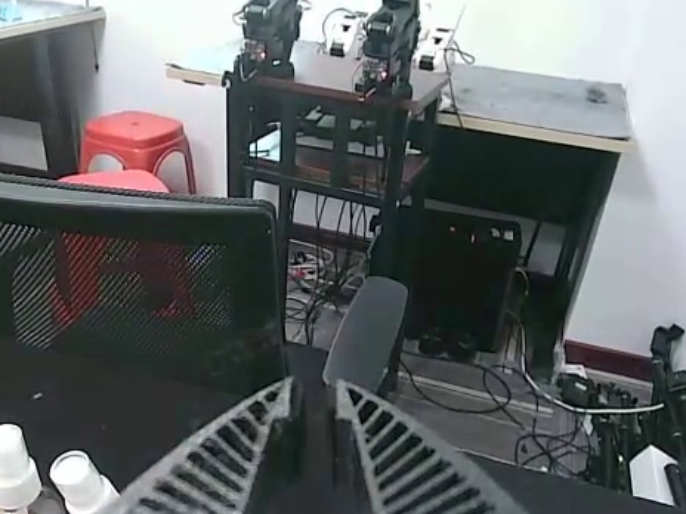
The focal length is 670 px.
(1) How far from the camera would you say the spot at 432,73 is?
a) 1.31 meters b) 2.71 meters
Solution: a) 1.31 meters
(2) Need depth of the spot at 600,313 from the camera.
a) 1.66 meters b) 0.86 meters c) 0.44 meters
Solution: a) 1.66 meters
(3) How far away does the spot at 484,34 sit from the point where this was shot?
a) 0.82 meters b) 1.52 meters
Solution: b) 1.52 meters
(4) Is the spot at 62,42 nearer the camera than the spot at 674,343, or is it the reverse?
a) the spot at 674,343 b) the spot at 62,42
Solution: a) the spot at 674,343
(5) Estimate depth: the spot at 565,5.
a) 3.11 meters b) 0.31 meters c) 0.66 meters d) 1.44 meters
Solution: d) 1.44 meters
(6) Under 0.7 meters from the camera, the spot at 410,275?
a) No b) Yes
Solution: a) No
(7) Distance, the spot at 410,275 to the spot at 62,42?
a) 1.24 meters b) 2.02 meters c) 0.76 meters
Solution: a) 1.24 meters
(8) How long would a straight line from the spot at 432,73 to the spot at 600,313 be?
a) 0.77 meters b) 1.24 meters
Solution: a) 0.77 meters
